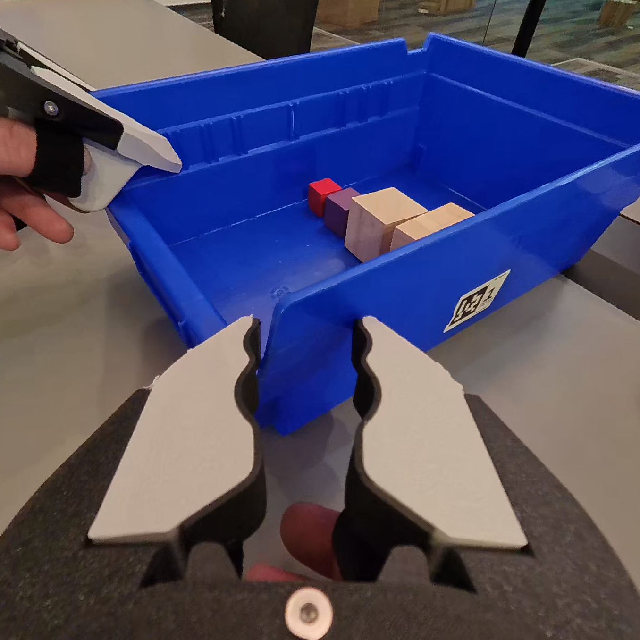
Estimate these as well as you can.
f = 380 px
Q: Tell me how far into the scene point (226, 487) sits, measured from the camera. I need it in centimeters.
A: Depth: 6.6 centimeters.
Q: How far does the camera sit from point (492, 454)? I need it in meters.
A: I'd estimate 0.076 meters.
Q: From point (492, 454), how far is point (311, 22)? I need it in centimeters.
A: Just about 110.3 centimeters.
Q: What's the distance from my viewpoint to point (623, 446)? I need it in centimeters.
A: I'd say 19.5 centimeters.
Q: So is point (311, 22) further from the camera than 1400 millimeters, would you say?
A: no
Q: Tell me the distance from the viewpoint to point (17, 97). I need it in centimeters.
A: It's 16.8 centimeters away.
